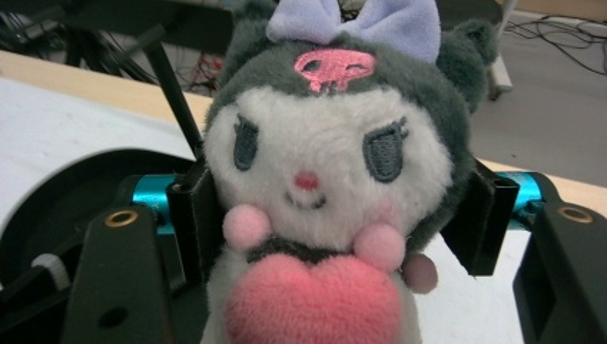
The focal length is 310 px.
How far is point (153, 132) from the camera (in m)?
0.363
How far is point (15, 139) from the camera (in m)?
0.362
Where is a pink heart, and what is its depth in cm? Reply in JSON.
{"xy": [327, 303], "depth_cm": 5.7}
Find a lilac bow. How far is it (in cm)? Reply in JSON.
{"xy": [397, 23], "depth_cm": 7.9}
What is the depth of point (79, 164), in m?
0.296
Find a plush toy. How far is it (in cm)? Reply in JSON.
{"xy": [340, 159], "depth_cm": 6.6}
